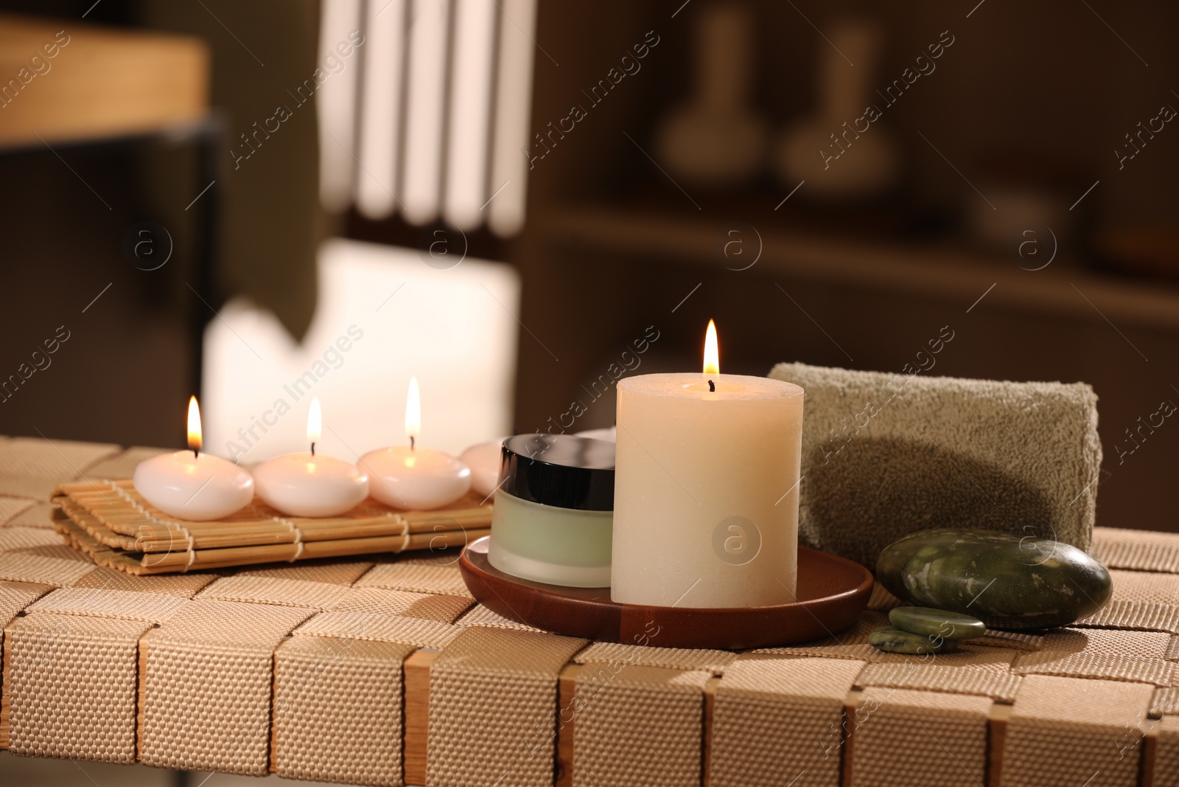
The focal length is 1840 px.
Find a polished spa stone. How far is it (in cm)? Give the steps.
Position in the image: (994, 577)
Endpoints: (876, 563), (1112, 591)
Size in the image = √((1112 - 876)² + (591 - 563)²) = 238 px
Actual size ≈ 9.3 cm
Depth = focal length · actual size / size in the image = 1840 · 9.3 / 238 = 71.9 cm
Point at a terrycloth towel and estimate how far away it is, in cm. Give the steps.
Position in the image: (942, 458)
Endpoints: (803, 456), (1100, 460)
Size in the image = √((1100 - 803)² + (460 - 456)²) = 297 px
Actual size ≈ 12.6 cm
Depth = focal length · actual size / size in the image = 1840 · 12.6 / 297 = 78.1 cm
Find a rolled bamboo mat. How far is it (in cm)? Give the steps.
Position in the image: (247, 532)
Endpoints: (57, 529), (488, 532)
Size in the image = √((488 - 57)² + (532 - 529)²) = 431 px
Actual size ≈ 18.3 cm
Depth = focal length · actual size / size in the image = 1840 · 18.3 / 431 = 78.1 cm
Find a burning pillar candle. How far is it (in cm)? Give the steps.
Position in the image: (707, 489)
Endpoints: (701, 607), (712, 324)
Size in the image = √((712 - 701)² + (607 - 324)²) = 283 px
Actual size ≈ 10.6 cm
Depth = focal length · actual size / size in the image = 1840 · 10.6 / 283 = 68.9 cm
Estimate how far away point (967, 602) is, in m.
0.717
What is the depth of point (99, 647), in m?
0.680
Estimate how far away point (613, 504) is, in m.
0.711
